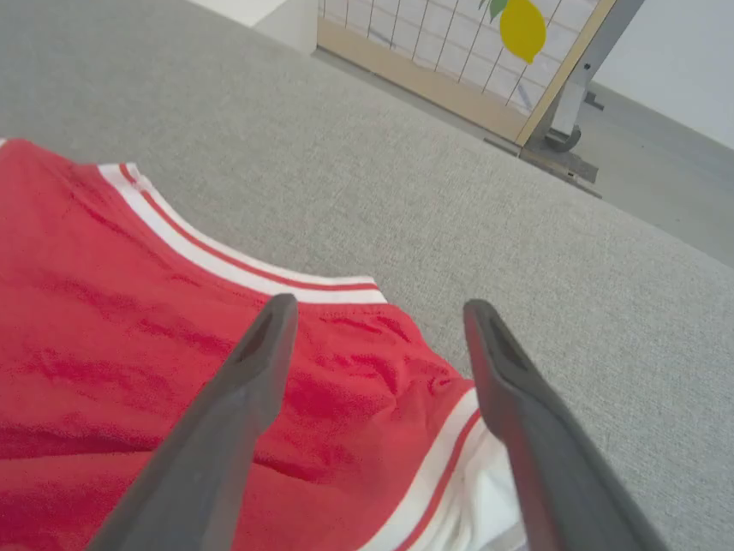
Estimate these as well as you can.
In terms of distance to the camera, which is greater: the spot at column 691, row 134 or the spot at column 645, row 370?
Farther: the spot at column 691, row 134
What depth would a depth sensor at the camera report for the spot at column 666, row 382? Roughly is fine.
24cm or so.
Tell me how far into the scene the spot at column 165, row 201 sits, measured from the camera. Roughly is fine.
Maybe 23cm.
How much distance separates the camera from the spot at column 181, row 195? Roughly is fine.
24cm.
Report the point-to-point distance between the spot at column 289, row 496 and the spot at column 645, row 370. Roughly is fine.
Straight line: 20cm.
